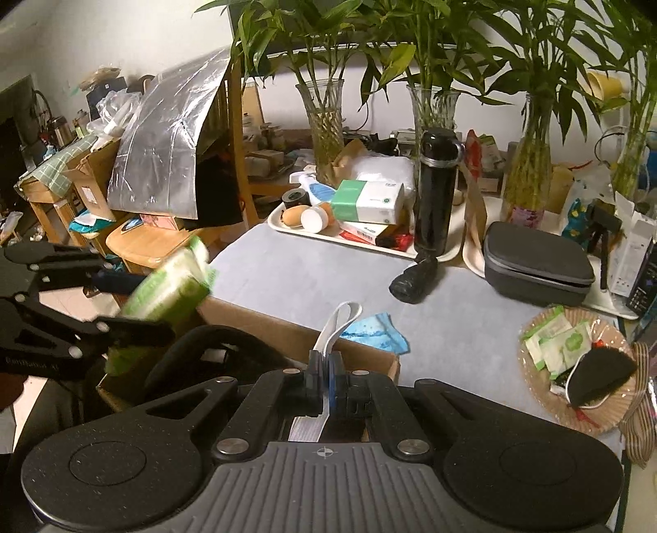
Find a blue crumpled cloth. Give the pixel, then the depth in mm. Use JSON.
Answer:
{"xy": [376, 330], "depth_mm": 455}

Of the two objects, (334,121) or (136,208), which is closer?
(334,121)

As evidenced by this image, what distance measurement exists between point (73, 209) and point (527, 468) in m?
1.75

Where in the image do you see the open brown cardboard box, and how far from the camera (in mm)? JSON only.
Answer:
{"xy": [296, 328], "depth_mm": 284}

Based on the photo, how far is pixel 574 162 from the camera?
2.441 ft

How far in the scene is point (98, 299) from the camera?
96.1cm

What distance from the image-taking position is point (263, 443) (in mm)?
60

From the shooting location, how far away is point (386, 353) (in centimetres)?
25.1

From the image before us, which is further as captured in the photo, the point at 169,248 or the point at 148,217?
the point at 148,217

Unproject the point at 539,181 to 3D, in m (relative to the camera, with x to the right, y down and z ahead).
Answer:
(0.447, -0.216, 0.501)

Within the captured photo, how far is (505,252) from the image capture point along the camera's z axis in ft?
1.45

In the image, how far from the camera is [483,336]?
1.412ft

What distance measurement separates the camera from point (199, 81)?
0.70 meters

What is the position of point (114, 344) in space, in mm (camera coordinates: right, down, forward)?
(-121, 34, 145)

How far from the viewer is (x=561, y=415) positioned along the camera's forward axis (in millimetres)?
302

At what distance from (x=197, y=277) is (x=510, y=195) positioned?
2.095ft

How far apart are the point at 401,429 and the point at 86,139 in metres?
1.70

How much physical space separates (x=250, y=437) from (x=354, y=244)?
0.56 m

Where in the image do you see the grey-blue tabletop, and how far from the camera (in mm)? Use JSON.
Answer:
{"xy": [296, 271], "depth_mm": 588}

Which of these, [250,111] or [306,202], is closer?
[306,202]

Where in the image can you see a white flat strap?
[335, 324]
